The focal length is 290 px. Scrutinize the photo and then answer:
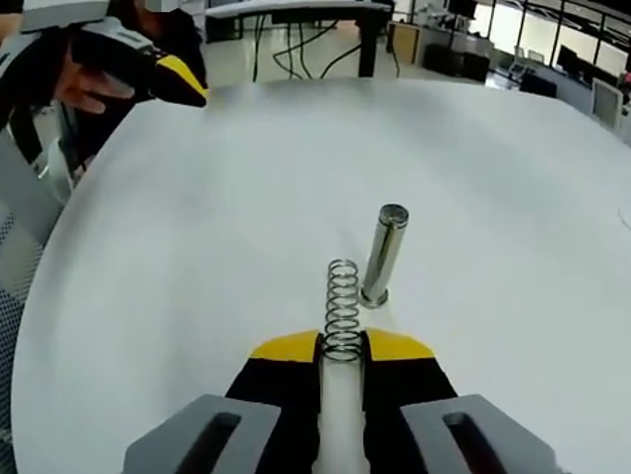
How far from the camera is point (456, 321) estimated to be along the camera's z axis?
0.133m

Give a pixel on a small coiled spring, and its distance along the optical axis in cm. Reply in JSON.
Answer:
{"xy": [343, 300], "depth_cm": 14.3}

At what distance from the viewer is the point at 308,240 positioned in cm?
17.6

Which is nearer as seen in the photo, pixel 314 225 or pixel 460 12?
pixel 314 225

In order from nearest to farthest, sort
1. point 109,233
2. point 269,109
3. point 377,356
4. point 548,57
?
point 377,356 < point 109,233 < point 269,109 < point 548,57

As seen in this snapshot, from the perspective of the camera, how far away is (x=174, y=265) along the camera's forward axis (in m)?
0.157

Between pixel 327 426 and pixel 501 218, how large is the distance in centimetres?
19.1

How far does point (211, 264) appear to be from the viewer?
16.0 centimetres

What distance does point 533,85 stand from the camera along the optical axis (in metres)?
2.868

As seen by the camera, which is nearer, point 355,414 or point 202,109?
point 355,414

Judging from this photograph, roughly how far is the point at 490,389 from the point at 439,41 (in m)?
5.167

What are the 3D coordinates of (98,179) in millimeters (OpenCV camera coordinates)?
(-219, -50, 222)

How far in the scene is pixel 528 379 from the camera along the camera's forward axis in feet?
0.338

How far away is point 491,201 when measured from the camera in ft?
0.680

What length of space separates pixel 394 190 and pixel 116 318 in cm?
21.1

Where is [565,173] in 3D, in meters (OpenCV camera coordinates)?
(0.321, -0.072, 0.255)

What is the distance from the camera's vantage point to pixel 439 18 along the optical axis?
3544 mm

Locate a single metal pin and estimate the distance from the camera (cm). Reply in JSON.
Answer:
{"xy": [384, 251], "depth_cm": 11.5}

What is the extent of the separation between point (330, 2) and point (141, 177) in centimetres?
30.1
